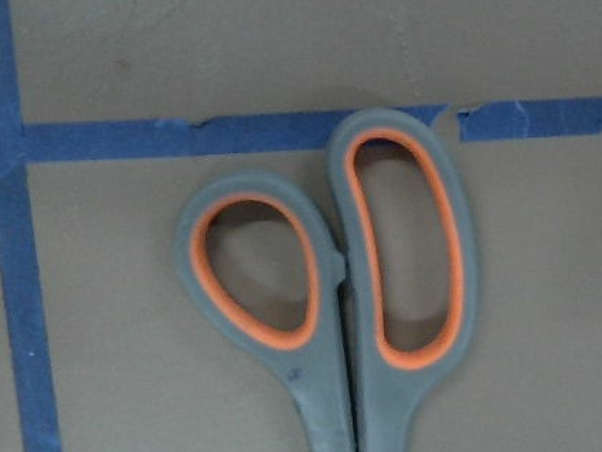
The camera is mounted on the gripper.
Question: Tell me how far into the scene pixel (378, 251) sits, measured from the camera. Tell me briefly.
Answer: 18.0cm.

Question: What's the straight distance from pixel (570, 194) over to pixel (381, 346)? Tell me briefly.
Answer: About 6.7cm apart.

Question: Along the viewing direction, how far away is pixel (588, 145)? Tell me briefly.
Answer: 17.5cm or so.

